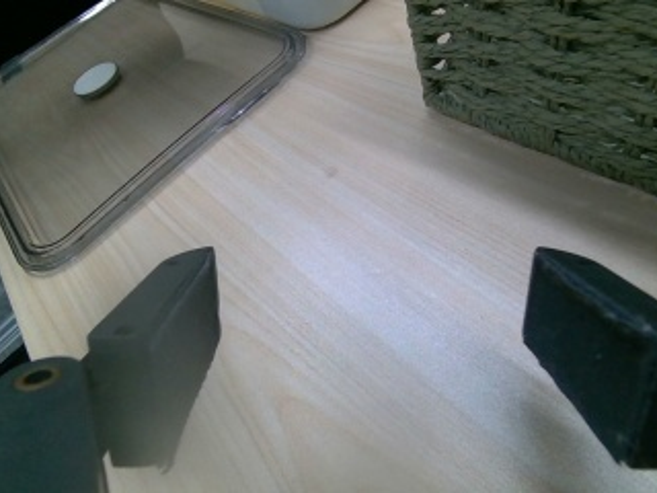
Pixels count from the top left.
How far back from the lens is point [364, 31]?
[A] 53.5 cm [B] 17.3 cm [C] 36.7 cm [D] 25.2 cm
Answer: D
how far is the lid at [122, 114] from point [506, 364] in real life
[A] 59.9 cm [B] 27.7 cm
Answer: B
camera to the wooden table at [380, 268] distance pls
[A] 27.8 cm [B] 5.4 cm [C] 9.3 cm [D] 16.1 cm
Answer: D
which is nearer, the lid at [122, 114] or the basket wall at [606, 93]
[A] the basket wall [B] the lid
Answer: A
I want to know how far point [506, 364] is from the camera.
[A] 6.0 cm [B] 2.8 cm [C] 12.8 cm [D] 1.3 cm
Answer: C
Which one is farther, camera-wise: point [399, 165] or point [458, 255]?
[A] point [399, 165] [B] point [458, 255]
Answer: A
